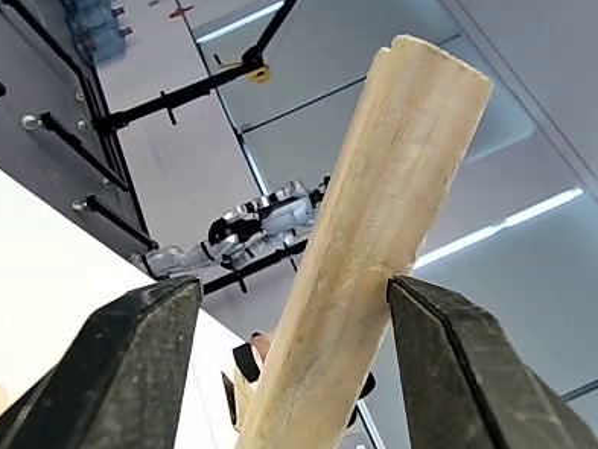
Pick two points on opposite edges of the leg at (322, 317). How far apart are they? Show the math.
Real span: about 2.3 cm
Opposite edges: (287, 302), (380, 342)
Span in pixels = sqrt((380 - 287)^2 + (342 - 302)^2) = 101 px
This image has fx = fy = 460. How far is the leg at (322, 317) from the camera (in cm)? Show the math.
Depth = focal length * real span / span in pixels = 460 * 2.3 / 101 = 10.5 cm
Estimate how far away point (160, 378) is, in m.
0.079
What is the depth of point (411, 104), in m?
0.098
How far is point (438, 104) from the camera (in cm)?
9.9
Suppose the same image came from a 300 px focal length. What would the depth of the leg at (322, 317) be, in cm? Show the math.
Depth = focal length * real span / span in pixels = 300 * 2.3 / 101 = 6.8 cm
